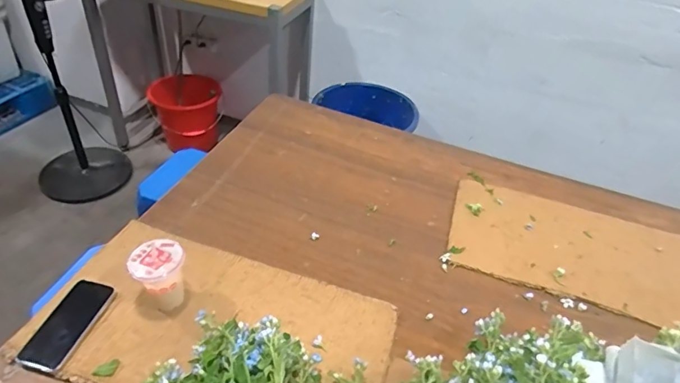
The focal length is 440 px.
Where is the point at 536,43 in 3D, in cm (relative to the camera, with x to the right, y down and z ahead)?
(81.6, -61.5, 185.1)

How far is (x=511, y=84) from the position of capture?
1.932 metres

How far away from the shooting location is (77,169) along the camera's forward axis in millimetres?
2118

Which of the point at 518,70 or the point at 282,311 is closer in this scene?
the point at 282,311

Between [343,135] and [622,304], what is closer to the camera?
[622,304]

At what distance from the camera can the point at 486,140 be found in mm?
2052

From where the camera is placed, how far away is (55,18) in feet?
6.079

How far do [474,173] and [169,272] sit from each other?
800 millimetres

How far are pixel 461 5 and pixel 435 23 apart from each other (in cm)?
13.1

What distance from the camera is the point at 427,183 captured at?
3.685ft

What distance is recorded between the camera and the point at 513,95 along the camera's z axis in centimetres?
194.6

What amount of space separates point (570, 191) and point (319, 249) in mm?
692

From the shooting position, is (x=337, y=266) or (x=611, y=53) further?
(x=611, y=53)

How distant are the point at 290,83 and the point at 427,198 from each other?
126.6 cm

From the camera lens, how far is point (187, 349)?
741 millimetres

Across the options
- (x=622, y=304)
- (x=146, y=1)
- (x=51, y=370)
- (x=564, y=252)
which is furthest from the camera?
(x=146, y=1)

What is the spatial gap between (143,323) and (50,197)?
1577 mm

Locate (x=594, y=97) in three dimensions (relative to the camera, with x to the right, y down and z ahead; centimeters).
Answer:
(103.5, -38.2, 180.9)

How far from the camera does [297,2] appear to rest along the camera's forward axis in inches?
70.04

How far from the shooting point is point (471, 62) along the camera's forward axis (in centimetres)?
199.1

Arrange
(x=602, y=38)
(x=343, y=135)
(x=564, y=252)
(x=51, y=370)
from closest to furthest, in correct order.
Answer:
(x=51, y=370) → (x=564, y=252) → (x=343, y=135) → (x=602, y=38)

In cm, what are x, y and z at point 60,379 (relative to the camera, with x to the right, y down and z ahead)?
(-42.6, 28.6, 67.8)

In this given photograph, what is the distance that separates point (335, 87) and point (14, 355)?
1.647m
